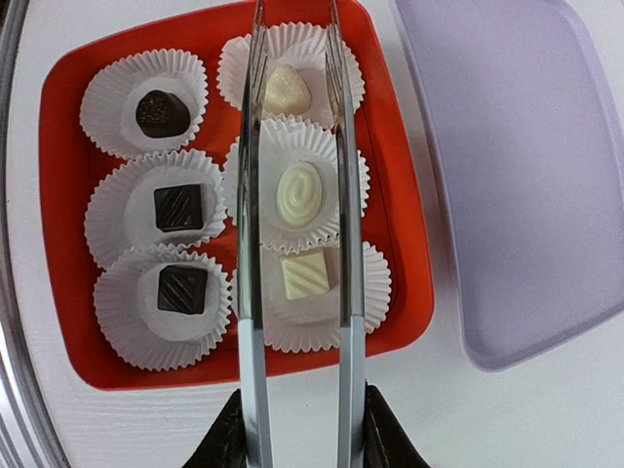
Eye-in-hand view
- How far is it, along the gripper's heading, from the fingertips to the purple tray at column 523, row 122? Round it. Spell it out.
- sixteen centimetres
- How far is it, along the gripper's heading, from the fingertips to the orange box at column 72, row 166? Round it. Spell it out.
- eleven centimetres
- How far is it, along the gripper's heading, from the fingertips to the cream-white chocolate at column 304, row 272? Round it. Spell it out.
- nine centimetres
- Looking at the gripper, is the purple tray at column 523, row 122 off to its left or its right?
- right
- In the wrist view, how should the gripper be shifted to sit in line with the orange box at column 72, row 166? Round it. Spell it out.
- left by fourteen centimetres, up by five centimetres
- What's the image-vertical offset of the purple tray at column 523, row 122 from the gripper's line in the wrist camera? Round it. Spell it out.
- up by seven centimetres
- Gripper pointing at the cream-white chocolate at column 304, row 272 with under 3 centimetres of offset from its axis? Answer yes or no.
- yes
